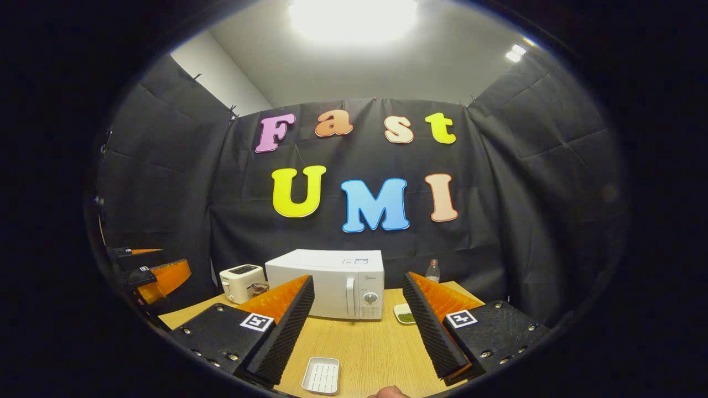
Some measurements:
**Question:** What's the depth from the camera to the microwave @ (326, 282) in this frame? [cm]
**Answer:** 51.1

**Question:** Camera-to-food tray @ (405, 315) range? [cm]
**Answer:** 49.6

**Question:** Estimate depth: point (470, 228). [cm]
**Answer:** 83.2

